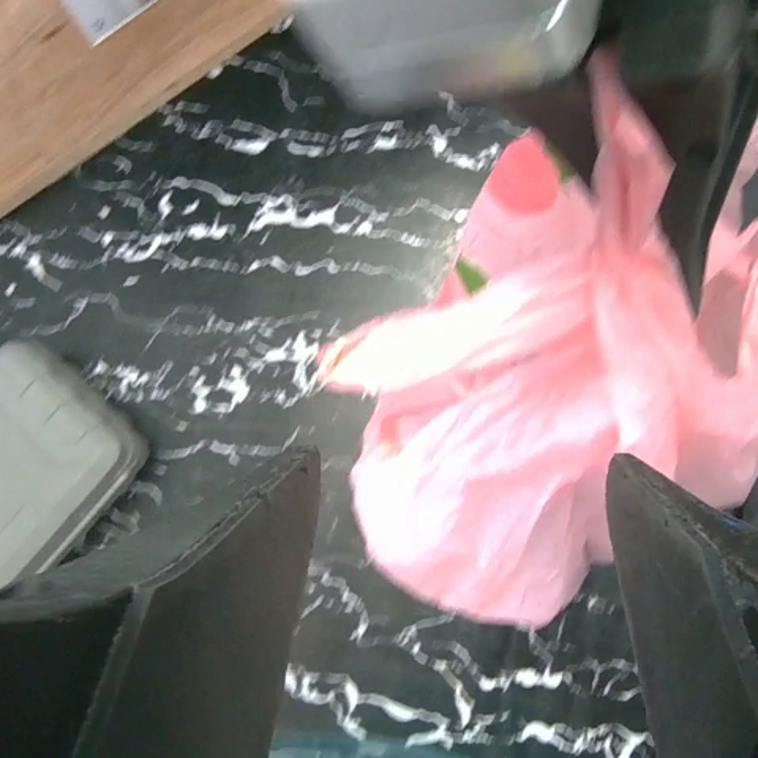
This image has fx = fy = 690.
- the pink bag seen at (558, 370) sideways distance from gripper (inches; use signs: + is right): 1.2
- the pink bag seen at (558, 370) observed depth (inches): 8.9
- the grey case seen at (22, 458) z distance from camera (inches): 17.2
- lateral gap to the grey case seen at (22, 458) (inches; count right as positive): -11.3
